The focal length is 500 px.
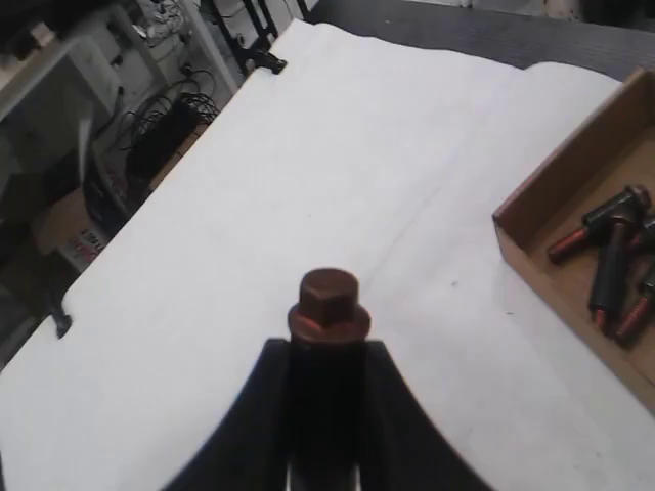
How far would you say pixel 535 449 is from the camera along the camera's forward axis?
0.982ft

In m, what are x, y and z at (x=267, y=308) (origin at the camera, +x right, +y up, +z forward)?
(-0.054, -0.072, 0.437)

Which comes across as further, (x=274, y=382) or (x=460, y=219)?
(x=460, y=219)

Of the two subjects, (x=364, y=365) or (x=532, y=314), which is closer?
(x=364, y=365)

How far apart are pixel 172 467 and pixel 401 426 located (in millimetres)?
372

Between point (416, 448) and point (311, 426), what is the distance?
0.094ft

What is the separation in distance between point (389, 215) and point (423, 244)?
0.155 feet

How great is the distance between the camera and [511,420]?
0.313 metres

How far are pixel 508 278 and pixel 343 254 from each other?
0.137 m

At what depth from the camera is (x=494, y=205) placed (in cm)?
40.2

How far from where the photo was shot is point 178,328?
470mm

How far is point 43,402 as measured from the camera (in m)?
0.496

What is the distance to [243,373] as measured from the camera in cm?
41.2

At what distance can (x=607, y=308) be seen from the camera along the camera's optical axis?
31.4 cm

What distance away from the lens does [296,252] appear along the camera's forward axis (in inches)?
18.12

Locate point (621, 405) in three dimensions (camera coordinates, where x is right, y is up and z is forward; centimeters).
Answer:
(16.2, -10.3, 29.2)

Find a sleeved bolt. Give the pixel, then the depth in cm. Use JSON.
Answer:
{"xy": [328, 299], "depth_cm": 9.9}

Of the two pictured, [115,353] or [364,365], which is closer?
[364,365]
